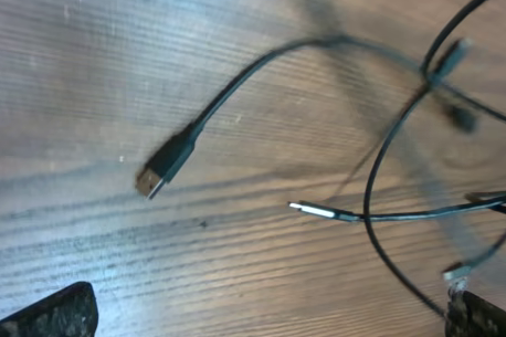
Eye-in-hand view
the black plug at 157,180 lateral side vs the fingertips = left
fingers to the black plug at 157,180 forward along the tool axis (centimetres) = 11.2
